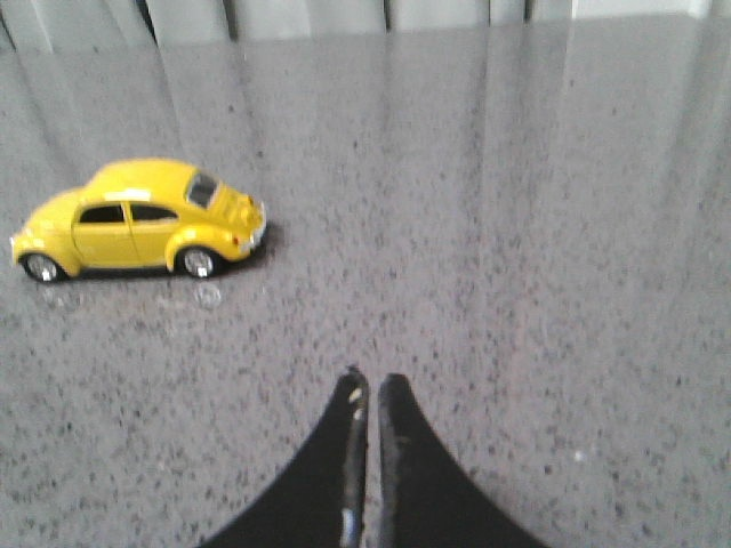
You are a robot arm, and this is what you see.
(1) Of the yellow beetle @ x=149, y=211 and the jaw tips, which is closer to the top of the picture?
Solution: the yellow beetle @ x=149, y=211
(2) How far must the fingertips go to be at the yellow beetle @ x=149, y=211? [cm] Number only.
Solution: 15.7
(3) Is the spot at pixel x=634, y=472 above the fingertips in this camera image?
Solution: no
